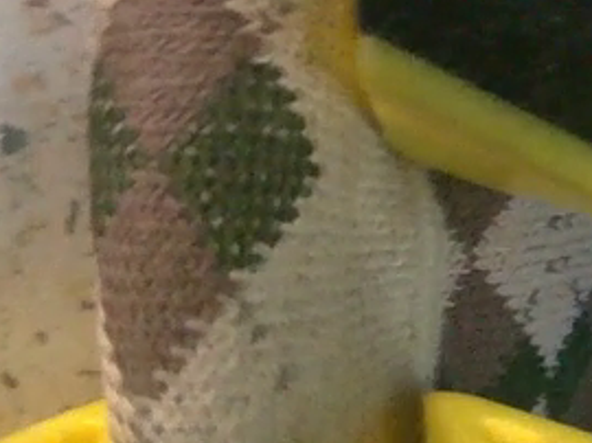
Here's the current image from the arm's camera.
How distant is the surface at [542, 248] from the surface at [165, 148], in millimeters?
61 mm.
For the surface at [542, 248] and the surface at [128, 49], whose distance to the camera is larger?
The surface at [542, 248].
Need to know the nearer one: the surface at [3, 371] or the surface at [501, 321].
The surface at [3, 371].
How far away from the viewer does the surface at [165, 148] sit, in millimeters?
75 mm.
